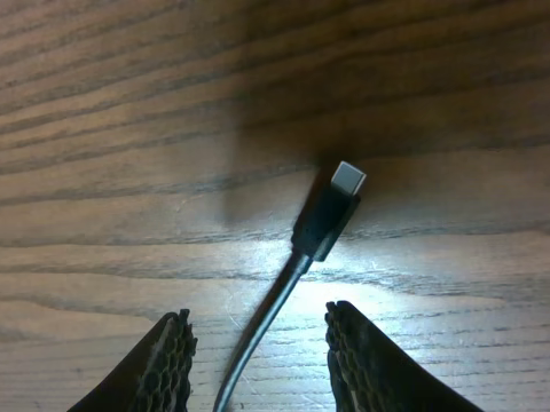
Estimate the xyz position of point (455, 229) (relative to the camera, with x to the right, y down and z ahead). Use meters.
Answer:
(0.051, 0.007, 0.109)

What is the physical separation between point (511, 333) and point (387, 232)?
4.9 cm

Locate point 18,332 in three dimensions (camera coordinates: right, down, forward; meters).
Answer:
(-0.111, 0.055, 0.153)

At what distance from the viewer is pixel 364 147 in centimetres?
10.5

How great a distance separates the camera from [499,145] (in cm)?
10.0

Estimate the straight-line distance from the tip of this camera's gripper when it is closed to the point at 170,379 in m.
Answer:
0.020

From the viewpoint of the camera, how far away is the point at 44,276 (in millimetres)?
139

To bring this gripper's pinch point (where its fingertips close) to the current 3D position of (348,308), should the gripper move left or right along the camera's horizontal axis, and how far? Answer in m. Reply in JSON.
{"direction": "right", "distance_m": 0.025}

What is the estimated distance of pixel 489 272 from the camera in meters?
0.112

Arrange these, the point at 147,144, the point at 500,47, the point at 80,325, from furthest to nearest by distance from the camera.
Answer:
1. the point at 80,325
2. the point at 147,144
3. the point at 500,47

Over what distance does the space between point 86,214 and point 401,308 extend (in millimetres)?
110

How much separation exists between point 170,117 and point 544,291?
120 mm

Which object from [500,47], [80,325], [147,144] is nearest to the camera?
[500,47]

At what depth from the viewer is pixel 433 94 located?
0.321 ft

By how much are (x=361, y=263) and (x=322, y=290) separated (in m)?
0.016

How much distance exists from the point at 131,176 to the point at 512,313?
0.124 m

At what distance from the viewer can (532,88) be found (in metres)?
0.094

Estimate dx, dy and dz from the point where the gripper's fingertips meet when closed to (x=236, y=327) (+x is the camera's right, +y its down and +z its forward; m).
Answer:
(-0.006, 0.009, 0.038)

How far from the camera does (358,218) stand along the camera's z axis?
112 millimetres

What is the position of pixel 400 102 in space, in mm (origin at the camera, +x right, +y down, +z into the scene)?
(33, -27, 100)

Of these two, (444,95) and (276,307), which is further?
(276,307)

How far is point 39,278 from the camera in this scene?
14.0 centimetres

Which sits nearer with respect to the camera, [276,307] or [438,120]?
[438,120]

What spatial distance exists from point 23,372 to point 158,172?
12.5 centimetres

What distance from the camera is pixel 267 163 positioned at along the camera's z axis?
0.363ft

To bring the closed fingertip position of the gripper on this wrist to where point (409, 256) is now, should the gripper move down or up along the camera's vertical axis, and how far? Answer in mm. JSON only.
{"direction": "up", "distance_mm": 19}

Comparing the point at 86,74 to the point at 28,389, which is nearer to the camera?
the point at 86,74
